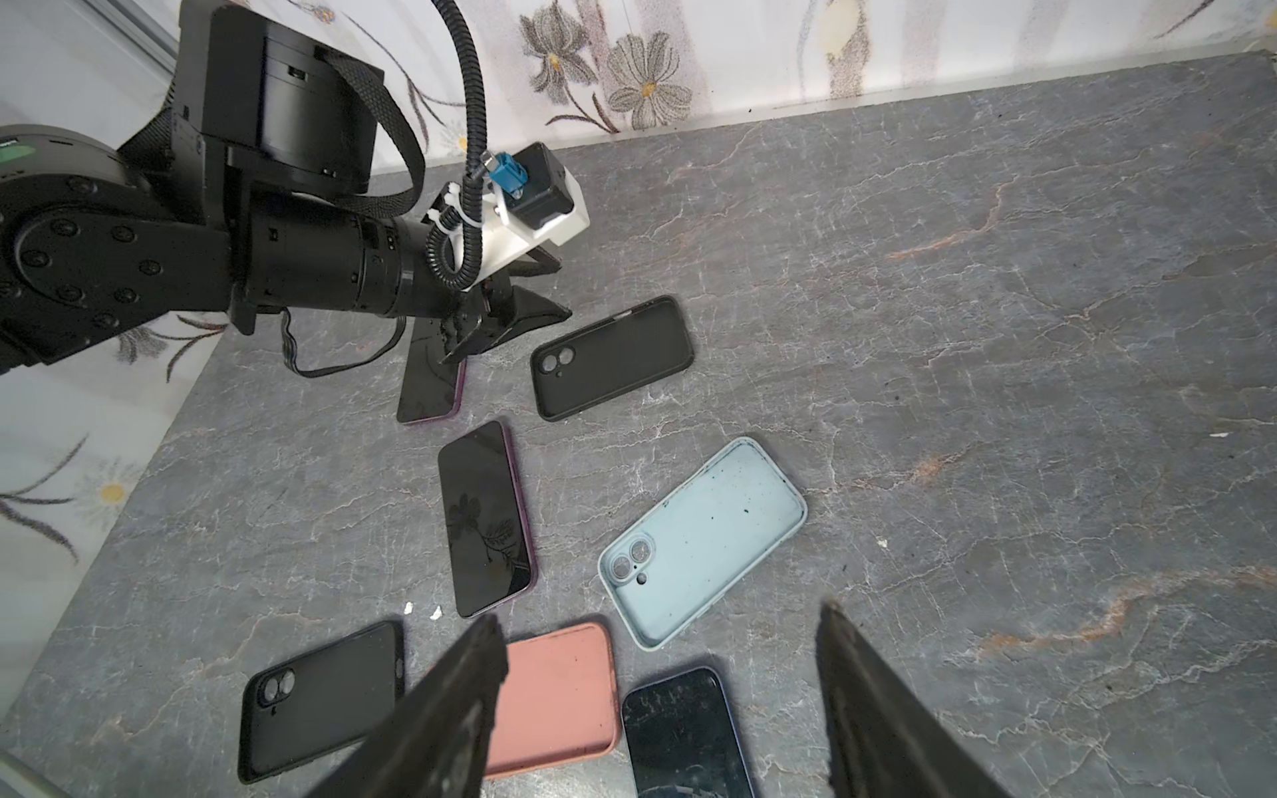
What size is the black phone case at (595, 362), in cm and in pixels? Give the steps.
Actual size ≈ 15.4 cm
Edge pixels: (534, 388), (685, 327)
Size in pixels = √((685 - 534)² + (388 - 327)²) = 163 px
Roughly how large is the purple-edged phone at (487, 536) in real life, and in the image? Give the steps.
Actual size ≈ 14.5 cm
Edge pixels: (472, 430), (498, 603)
Size in pixels = √((498 - 472)² + (603 - 430)²) = 175 px
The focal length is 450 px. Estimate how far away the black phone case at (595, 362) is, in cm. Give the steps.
Distance from the camera = focal length × actual size / size in pixels = 450 × 15.4 / 163 = 42.5 cm
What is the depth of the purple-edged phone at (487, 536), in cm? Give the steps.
Distance from the camera = focal length × actual size / size in pixels = 450 × 14.5 / 175 = 37.3 cm
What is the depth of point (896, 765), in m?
0.063
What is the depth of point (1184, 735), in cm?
22.9
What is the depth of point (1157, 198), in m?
0.335
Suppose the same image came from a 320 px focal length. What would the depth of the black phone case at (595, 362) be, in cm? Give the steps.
Distance from the camera = focal length × actual size / size in pixels = 320 × 15.4 / 163 = 30.2 cm
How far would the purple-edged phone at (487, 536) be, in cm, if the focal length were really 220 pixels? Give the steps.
Distance from the camera = focal length × actual size / size in pixels = 220 × 14.5 / 175 = 18.2 cm
